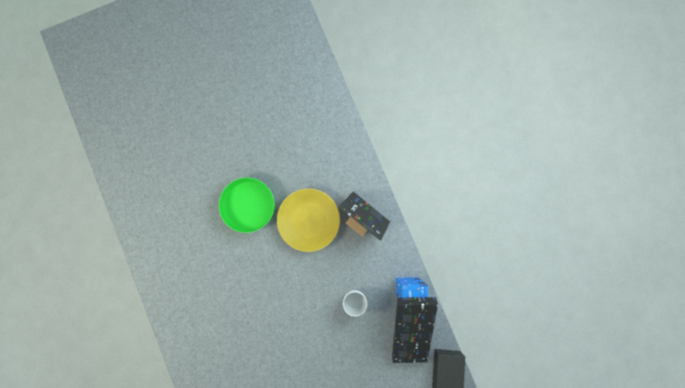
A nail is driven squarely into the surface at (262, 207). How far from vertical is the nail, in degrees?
0 degrees
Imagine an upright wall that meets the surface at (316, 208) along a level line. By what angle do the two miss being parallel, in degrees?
88 degrees
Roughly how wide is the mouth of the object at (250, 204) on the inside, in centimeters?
14.2cm
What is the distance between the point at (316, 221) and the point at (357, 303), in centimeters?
24.3cm
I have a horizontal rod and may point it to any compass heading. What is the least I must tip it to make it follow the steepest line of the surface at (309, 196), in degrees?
32 degrees
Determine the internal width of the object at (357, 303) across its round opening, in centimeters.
5.8cm
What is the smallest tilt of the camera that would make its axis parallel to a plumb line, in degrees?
4 degrees
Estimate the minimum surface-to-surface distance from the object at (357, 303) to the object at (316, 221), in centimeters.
13.1cm
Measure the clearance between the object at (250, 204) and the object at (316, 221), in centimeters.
1.2cm
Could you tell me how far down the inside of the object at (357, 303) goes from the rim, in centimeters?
5.5cm
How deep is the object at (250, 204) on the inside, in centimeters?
3.6cm
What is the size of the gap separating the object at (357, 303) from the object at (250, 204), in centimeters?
27.6cm
